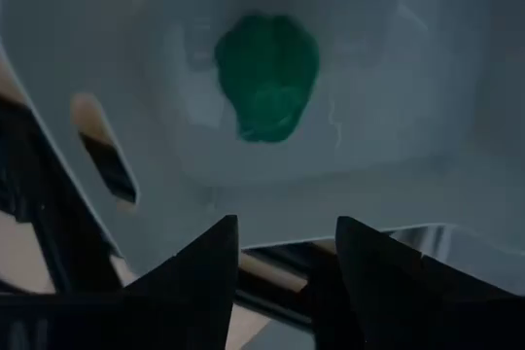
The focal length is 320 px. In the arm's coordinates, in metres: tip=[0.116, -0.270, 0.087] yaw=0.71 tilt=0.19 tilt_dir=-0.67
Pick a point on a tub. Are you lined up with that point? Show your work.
Tub: pixel (402, 97)
Going straight down, the gripper lands at: (269, 125)
Gap right in the image: about 0.080 m
Gap up in the image: about 0.017 m
Image right, in the arm's axes = (cos(yaw), sin(yaw)) = (cos(0.71), sin(0.71)) = (0.758, 0.652)
Image up, in the arm's axes = (-sin(yaw), cos(yaw)) = (-0.652, 0.758)
Move = gap right * image right + gap up * image up = 0.080 * (0.758, 0.652) + 0.017 * (-0.652, 0.758) = (0.050, 0.065) m
New position = tip + move = (0.116, -0.270) + (0.050, 0.065) = (0.166, -0.205) m
Length of the move = sqrt(0.050^2 + 0.065^2) = 0.082 m
Lined up (within 0.02 m)? 0.082 >= 0.02, so no
